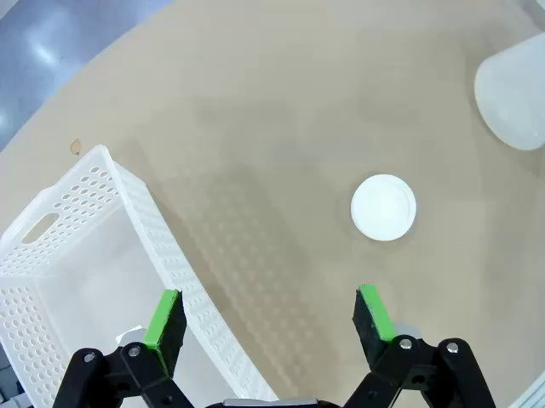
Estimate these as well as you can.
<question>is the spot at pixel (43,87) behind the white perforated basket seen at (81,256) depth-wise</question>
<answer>yes</answer>
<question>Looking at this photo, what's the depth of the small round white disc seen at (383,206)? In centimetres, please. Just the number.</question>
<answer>23.9</answer>
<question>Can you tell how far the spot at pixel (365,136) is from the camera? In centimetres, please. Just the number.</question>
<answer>25.6</answer>
